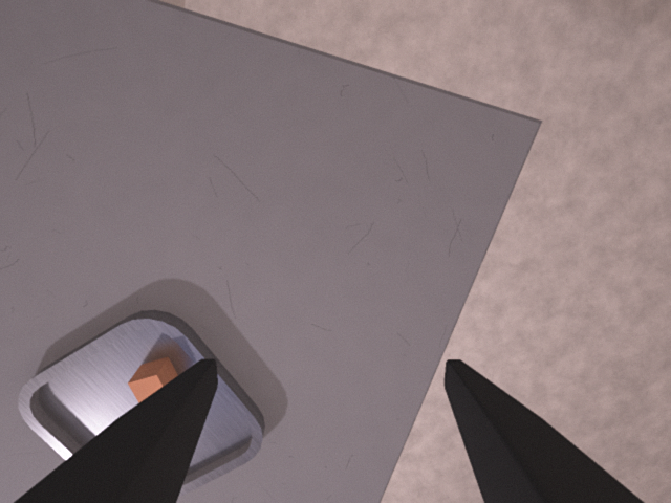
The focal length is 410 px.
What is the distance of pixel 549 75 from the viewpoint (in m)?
1.062

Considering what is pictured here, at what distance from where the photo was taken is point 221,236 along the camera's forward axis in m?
0.250

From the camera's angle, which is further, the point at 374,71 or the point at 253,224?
the point at 253,224

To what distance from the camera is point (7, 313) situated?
26.3cm

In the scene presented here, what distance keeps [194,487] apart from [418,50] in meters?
1.051

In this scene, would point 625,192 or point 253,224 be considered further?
point 625,192

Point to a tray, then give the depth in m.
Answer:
(105, 394), 0.282 m

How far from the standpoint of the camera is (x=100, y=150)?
0.759 feet

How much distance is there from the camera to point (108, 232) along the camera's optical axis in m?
0.247

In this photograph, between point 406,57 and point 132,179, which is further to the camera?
point 406,57

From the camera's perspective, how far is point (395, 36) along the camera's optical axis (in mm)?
1023

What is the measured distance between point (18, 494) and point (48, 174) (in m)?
0.256

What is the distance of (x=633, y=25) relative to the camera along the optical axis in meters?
1.028

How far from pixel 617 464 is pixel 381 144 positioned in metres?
1.838

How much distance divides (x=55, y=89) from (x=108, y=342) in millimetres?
150

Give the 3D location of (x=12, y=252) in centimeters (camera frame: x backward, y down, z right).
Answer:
(-25.0, 0.0, -19.8)

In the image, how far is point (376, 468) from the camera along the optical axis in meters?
0.314

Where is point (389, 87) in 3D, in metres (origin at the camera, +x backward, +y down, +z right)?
(-0.224, -0.090, 0.030)

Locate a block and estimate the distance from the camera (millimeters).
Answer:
(151,377), 255 millimeters
